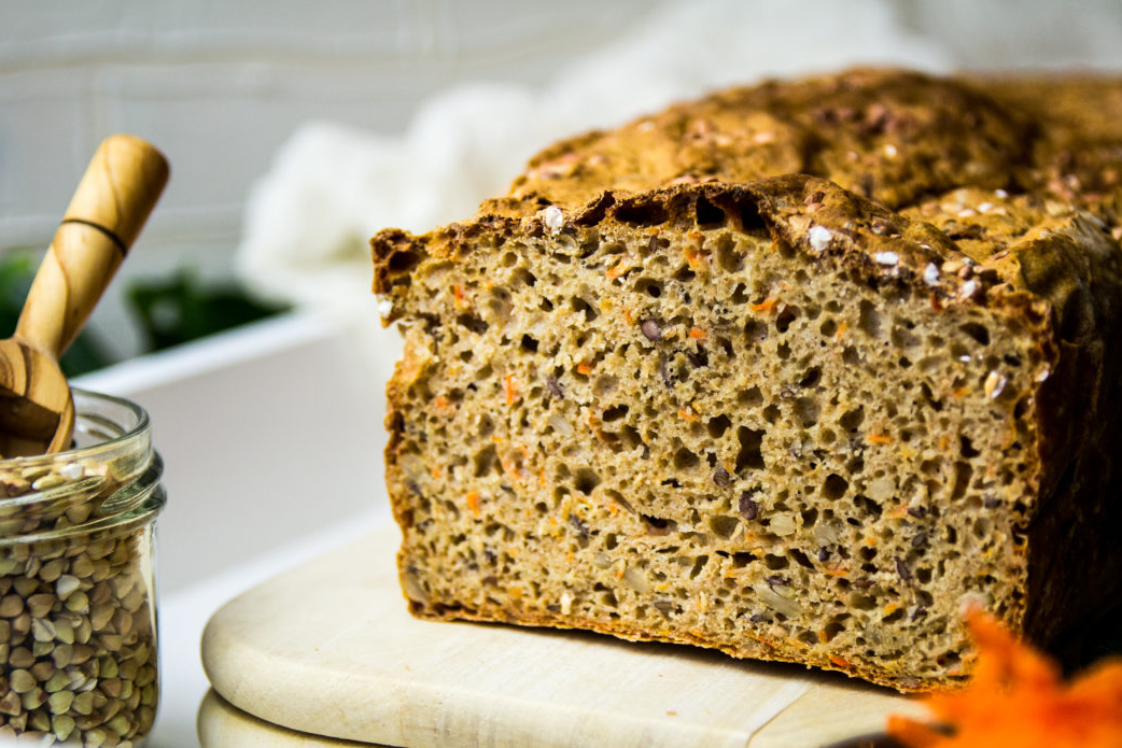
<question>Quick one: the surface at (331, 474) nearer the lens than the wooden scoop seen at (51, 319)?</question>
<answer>no</answer>
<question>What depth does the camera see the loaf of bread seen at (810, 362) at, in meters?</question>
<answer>Estimated at 0.373 m.</answer>
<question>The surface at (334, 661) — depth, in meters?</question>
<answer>0.394 m from the camera.</answer>
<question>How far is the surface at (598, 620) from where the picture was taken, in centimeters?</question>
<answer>Depth: 40.3 cm.</answer>
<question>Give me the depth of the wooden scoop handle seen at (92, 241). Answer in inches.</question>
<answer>It's 15.7 in away.</answer>
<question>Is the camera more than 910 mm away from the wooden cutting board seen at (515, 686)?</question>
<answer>no</answer>
